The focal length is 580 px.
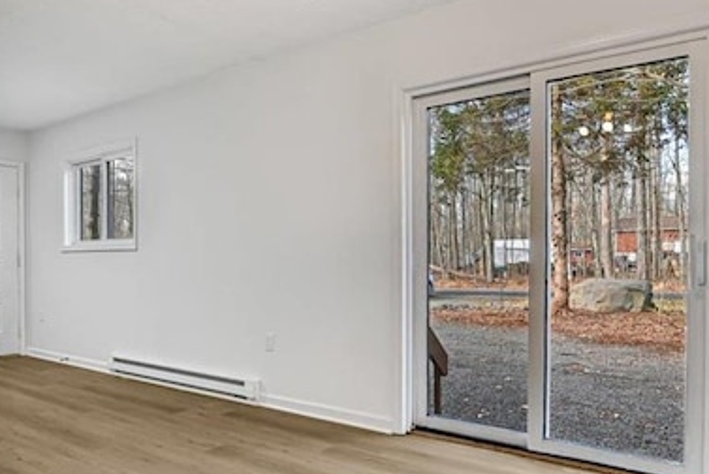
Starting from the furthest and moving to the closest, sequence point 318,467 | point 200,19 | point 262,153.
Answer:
1. point 262,153
2. point 200,19
3. point 318,467

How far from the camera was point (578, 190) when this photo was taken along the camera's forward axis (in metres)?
2.99

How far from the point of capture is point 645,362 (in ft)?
9.23

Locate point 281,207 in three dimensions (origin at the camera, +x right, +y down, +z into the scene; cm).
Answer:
(-50, -19, 389)

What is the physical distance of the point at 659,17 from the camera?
8.87ft

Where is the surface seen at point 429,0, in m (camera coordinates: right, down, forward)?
(0.39, -1.26, 3.22)

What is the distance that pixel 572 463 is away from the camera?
288 cm

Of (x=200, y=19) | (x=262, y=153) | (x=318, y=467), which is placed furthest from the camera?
(x=262, y=153)

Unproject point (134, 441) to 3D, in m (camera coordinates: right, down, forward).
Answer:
(-1.23, 1.13, 3.09)

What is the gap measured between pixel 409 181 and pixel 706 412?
1.81 m

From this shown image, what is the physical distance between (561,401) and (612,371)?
0.29 metres

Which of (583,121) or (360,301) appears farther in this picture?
(360,301)

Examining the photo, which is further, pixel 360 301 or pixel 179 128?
pixel 179 128

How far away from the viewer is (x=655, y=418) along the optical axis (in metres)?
2.78

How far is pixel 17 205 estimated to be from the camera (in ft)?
19.5

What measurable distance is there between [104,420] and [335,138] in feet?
7.48

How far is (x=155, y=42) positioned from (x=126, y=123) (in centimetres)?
149

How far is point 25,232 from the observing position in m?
5.96

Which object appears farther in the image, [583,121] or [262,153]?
[262,153]

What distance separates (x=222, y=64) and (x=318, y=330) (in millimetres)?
2030

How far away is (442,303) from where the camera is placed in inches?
133

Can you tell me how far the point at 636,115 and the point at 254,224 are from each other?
7.80 feet

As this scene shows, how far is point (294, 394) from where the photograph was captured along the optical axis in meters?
3.78
